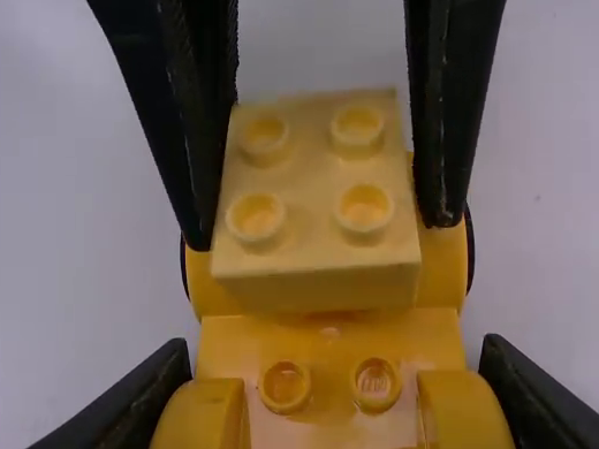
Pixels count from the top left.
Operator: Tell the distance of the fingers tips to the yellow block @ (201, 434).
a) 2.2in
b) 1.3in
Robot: b) 1.3in
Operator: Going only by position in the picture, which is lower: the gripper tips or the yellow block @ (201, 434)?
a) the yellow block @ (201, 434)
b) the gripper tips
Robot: a) the yellow block @ (201, 434)
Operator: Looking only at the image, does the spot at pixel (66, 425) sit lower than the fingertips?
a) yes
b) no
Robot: a) yes
